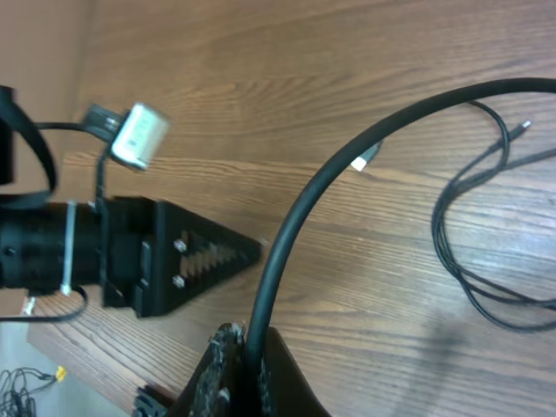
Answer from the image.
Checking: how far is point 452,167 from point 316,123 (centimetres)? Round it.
My estimate is 17 cm.
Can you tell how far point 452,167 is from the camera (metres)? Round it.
Depth: 0.40 m.
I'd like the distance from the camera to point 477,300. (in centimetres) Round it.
I'd estimate 37 cm.
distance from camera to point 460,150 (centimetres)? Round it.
40 cm or so.
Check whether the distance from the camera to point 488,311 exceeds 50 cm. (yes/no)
no
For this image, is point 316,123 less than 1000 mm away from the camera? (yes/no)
yes
